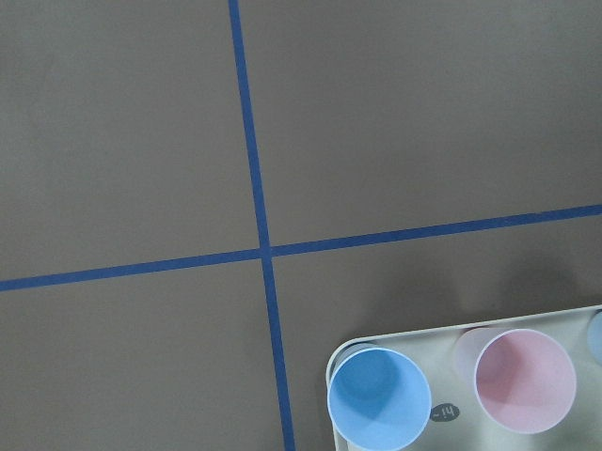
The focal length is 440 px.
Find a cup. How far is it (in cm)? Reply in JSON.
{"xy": [379, 390], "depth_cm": 39.5}
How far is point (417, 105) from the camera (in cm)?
41.7
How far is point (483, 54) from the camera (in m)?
0.419
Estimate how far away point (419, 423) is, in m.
0.329
